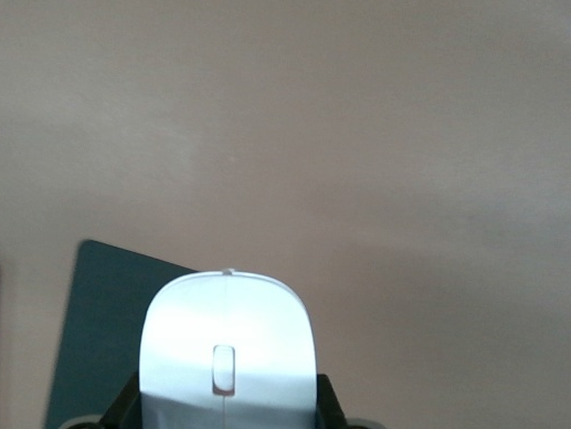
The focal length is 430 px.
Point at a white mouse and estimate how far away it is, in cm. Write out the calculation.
Position in the image: (226, 390)
Edge pixels: (140, 388), (315, 388)
Apparent size = 315 - 140 = 175 px
True size ≈ 5.5 cm
Distance = focal length × true size / apparent size = 430 × 5.5 / 175 = 13.5 cm
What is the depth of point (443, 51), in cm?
33.9
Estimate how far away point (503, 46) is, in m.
0.34
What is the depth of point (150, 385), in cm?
13.6
